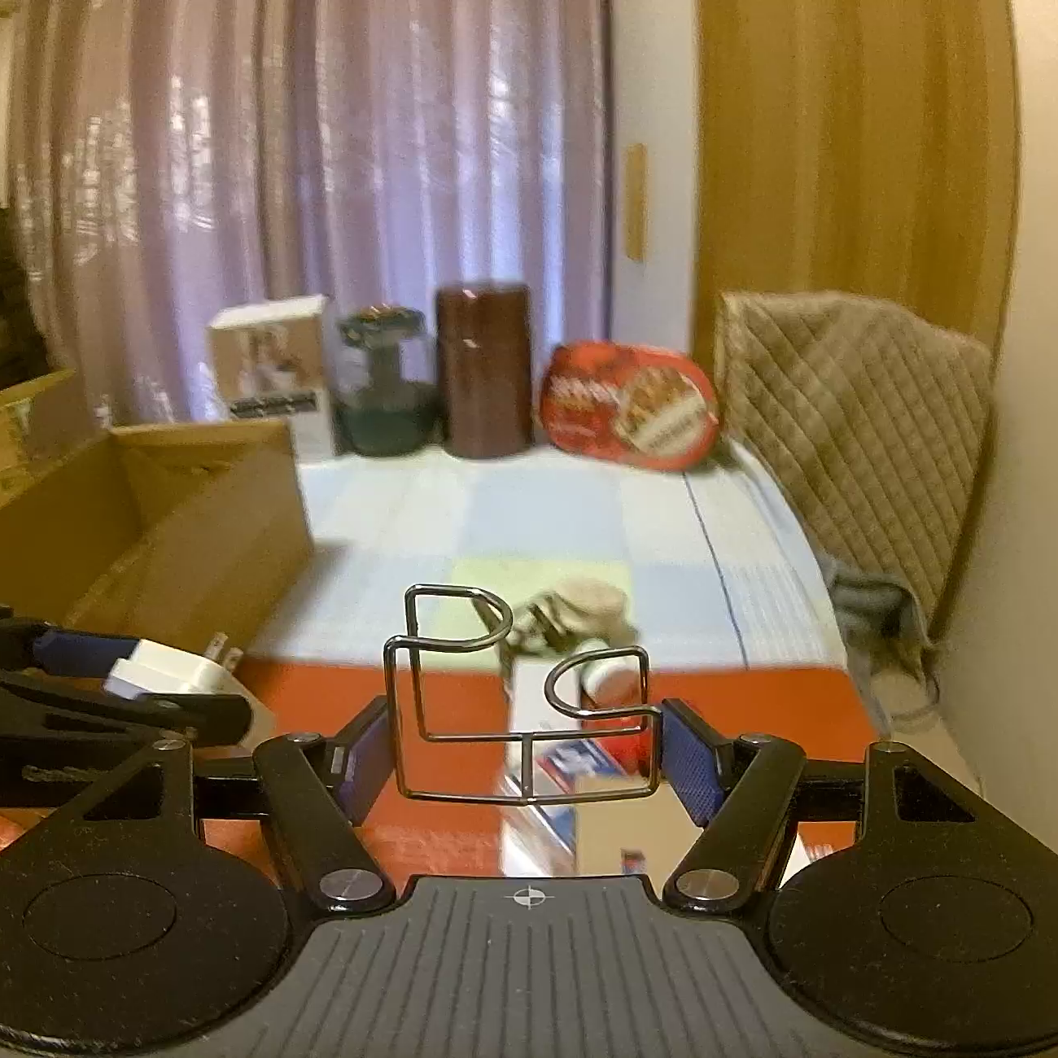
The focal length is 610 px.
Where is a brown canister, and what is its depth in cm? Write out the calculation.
Location: (487, 358)
Opposite edges: (439, 372), (531, 369)
Apparent size = √((531 - 439)² + (372 - 369)²) = 92 px
Physical size ≈ 10.3 cm
Distance from the camera = focal length × physical size / apparent size = 610 × 10.3 / 92 = 68.3 cm
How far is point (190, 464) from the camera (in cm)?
48.1
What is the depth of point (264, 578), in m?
0.43
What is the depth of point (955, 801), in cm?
6.3
